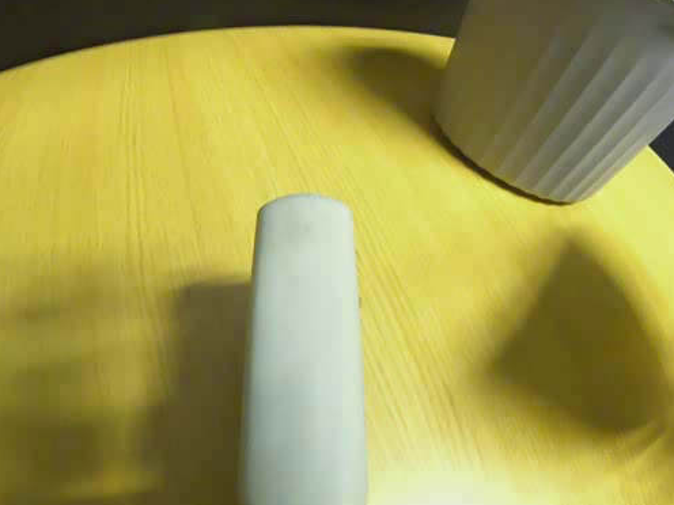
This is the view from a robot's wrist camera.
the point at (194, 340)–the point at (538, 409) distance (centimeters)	17.0
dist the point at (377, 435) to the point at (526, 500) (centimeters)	8.6
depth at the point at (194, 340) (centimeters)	17.5
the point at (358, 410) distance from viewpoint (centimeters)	10.6
